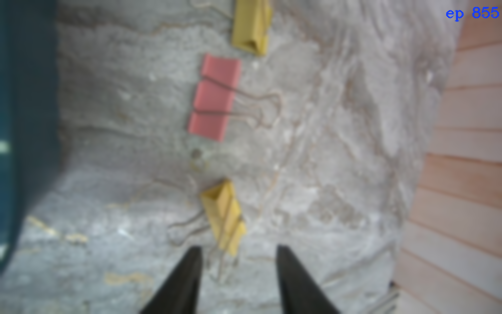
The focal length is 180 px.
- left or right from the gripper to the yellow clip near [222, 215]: Left
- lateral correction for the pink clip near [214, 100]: Left
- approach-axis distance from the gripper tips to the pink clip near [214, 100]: 2.4 inches
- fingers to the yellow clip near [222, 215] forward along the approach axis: 1.3 inches
